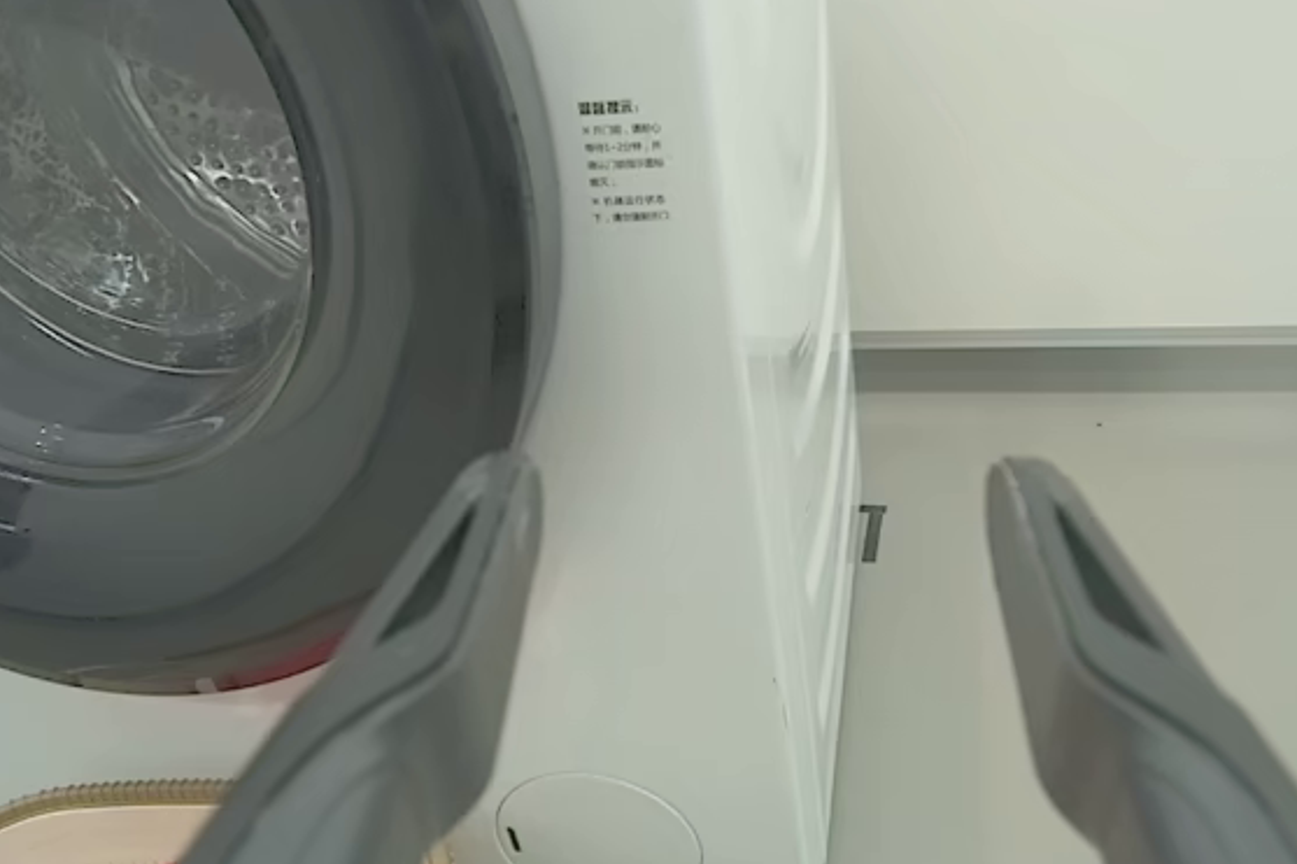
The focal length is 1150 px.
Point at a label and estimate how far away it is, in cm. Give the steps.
Pixel: (618, 126)
Edges: (616, 98), (634, 225)
Apparent span = sqrt((634 - 616)^2 + (225 - 98)^2) = 128 px
Actual span: about 4.3 cm
Distance from the camera = focal length * actual span / apparent span = 1150 * 4.3 / 128 = 38.6 cm
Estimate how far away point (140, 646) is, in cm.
46.0
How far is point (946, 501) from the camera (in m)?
0.937
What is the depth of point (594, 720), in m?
0.526
